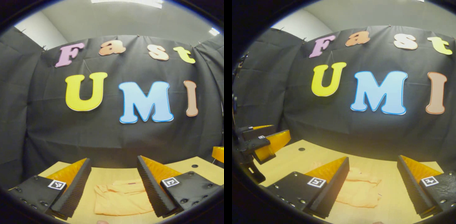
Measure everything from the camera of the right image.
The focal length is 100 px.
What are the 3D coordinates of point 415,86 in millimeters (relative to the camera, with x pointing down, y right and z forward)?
(-179, 401, 449)

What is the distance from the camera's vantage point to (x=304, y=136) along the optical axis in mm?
821

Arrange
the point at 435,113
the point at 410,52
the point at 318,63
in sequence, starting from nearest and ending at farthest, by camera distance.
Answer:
the point at 435,113, the point at 410,52, the point at 318,63

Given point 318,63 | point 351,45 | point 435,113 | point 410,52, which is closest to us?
point 435,113

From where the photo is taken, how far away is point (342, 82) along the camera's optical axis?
68.3cm

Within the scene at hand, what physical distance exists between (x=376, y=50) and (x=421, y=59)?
34.0cm

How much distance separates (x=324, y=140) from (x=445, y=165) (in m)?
0.954

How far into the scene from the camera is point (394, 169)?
42.0 cm

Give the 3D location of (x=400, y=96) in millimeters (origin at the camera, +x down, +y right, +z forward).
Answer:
(-102, 315, 489)

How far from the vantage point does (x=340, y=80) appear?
2.269 ft

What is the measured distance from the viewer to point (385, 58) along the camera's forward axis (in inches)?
21.81

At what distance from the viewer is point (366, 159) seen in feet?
1.865

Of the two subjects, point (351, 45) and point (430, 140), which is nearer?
point (430, 140)

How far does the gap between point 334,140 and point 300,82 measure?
685 millimetres

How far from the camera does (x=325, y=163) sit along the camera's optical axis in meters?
0.524

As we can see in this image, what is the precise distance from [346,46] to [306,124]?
0.843 metres

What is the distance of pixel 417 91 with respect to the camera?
0.442 m

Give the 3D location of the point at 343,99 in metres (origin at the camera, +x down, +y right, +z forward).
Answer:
(-0.097, -0.005, 0.664)

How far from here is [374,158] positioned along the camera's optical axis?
559 millimetres

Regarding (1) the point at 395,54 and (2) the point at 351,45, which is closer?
(1) the point at 395,54

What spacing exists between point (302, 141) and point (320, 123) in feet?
0.952

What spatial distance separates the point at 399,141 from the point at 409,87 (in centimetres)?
37.3

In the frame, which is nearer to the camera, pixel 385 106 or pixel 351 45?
pixel 385 106
